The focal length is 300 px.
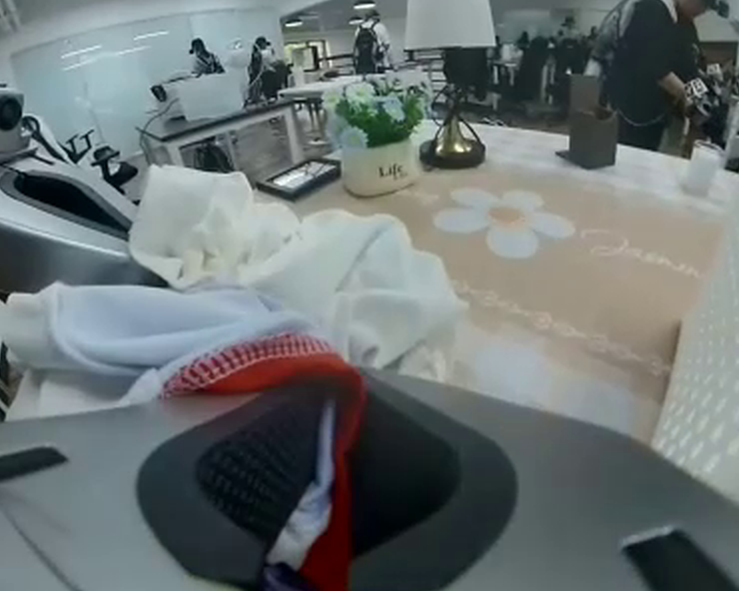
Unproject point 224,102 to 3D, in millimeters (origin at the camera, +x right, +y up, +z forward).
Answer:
(-827, 1060, 1351)

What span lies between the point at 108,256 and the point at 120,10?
5753 mm

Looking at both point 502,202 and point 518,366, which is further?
point 502,202

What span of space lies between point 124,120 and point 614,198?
5.577m

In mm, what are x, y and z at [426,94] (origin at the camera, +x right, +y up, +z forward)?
(88, 280, 363)

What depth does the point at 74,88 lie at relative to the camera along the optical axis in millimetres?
2477

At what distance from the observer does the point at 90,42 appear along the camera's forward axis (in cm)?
226.0

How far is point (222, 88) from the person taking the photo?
1303mm

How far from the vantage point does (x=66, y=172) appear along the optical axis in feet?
0.336

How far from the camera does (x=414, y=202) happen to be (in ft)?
1.373

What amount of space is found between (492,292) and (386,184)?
0.781 ft

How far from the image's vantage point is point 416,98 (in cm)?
36.0

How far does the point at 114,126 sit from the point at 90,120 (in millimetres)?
389

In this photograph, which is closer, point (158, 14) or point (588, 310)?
point (588, 310)

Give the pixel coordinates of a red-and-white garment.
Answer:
(298, 376)

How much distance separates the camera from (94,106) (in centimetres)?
281.4

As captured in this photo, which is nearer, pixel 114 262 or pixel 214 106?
pixel 114 262

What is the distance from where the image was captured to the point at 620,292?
0.258 metres
